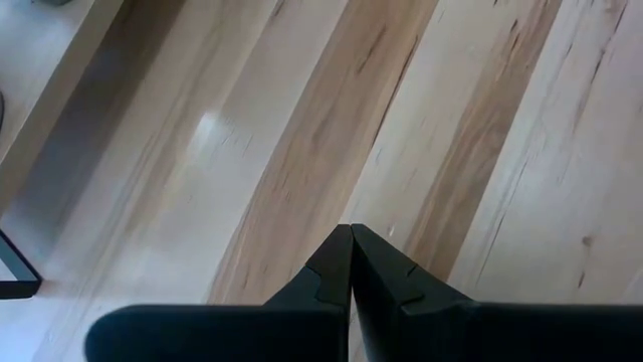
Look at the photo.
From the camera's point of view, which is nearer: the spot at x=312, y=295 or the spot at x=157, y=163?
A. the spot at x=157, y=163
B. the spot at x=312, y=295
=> B.
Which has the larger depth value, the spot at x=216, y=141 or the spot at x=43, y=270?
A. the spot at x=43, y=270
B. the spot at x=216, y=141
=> A.
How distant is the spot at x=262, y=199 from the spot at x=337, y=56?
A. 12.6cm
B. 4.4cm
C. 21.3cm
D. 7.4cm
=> D.
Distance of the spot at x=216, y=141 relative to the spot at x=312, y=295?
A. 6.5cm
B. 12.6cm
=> B.
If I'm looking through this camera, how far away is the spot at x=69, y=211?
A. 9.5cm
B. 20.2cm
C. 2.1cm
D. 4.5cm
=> B.
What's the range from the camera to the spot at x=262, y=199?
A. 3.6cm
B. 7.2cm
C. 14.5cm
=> C.
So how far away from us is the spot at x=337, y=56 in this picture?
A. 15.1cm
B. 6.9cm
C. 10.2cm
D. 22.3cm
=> A.
